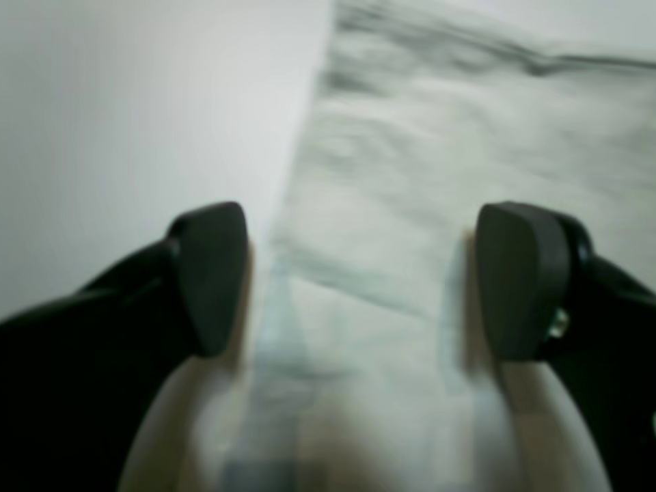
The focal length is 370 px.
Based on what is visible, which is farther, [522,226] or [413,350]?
[413,350]

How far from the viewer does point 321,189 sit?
137mm

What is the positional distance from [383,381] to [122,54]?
161 millimetres

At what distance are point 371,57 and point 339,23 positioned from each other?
19 mm

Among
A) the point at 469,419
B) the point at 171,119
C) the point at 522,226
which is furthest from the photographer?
the point at 171,119

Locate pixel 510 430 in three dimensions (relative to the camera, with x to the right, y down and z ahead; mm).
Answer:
(59, 60, 114)

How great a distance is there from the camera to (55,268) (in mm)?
147

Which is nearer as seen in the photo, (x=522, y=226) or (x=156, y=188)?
(x=522, y=226)

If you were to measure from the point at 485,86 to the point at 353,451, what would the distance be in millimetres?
137

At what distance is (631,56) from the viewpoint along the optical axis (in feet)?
0.421

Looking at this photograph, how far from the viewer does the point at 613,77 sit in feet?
0.420

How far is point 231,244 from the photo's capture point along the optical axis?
99mm

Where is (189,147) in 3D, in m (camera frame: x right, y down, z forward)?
(-0.052, -0.037, 0.147)

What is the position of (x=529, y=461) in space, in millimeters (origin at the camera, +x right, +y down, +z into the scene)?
(64, 69, 111)

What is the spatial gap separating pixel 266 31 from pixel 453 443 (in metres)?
0.166

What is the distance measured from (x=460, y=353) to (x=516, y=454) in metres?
0.036

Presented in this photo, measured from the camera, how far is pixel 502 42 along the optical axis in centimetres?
13.6

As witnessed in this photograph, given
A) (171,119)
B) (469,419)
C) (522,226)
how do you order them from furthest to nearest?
(171,119) → (469,419) → (522,226)

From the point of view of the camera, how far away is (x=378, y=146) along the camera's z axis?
0.449ft

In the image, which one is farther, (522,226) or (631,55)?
(631,55)

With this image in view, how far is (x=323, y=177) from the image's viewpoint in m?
0.138

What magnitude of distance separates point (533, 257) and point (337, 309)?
0.239 feet

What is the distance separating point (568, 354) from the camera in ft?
0.234
